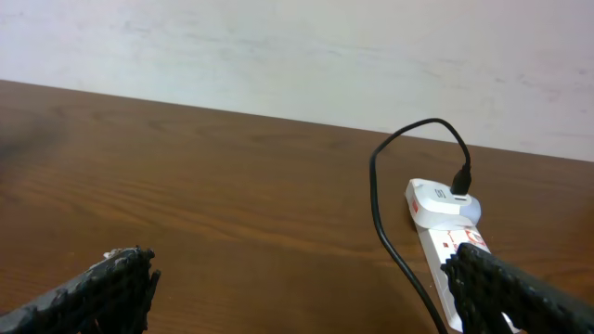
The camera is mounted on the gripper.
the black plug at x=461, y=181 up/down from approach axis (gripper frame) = Down by 8 centimeters.
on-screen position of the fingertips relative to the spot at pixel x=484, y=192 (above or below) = Below.
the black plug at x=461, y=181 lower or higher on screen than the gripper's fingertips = Higher.
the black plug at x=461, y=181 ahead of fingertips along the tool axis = 23 centimeters.
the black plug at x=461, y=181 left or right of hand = Right.
